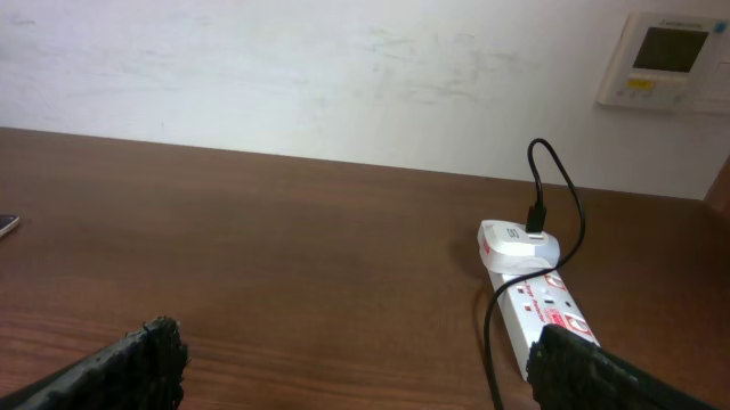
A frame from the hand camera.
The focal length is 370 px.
The fingertips would draw even with the white adapter near [518, 252] after a forward move of 225 millimeters.
